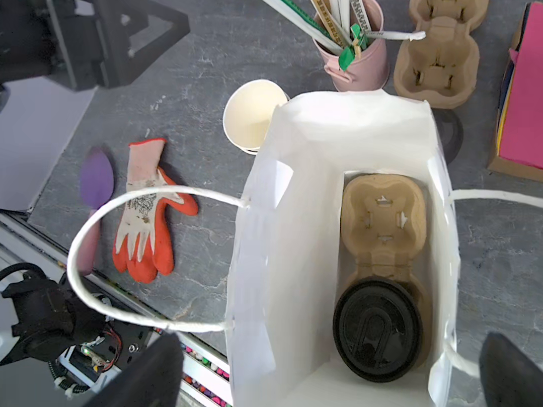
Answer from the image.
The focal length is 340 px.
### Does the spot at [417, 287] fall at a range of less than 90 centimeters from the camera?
Yes

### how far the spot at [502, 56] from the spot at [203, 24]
Somewhere around 52.9 centimeters.

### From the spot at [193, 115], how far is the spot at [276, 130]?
It's about 40.2 centimeters.

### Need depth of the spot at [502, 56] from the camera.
Approximately 42.6 centimeters.

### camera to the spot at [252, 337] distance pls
Looks like 25.5 centimeters.

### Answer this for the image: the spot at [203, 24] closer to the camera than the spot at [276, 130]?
No

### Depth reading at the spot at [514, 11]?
That's 42.8 centimeters.

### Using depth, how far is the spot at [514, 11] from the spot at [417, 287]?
The distance is about 40.4 centimeters.

